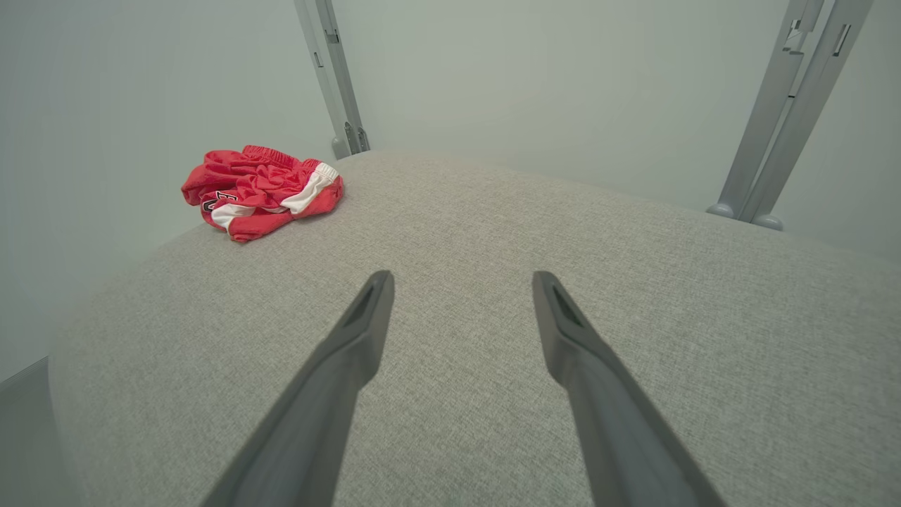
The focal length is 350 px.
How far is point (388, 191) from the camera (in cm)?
42.4
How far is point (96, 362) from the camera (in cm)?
28.1
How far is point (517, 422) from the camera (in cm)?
18.5
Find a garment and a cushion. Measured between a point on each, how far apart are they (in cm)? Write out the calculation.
Garment: at (255, 189), depth ~ 39.3 cm
Cushion: at (746, 315), depth ~ 22.0 cm
Offset in the image plane ~ 42.9 cm
Depth offset = 39.3 - 22.0 = 17.3 cm
Distance = sqrt(offset in the image plane**2 + depth offset**2) = sqrt(42.9**2 + 17.3**2) = 46.3 cm
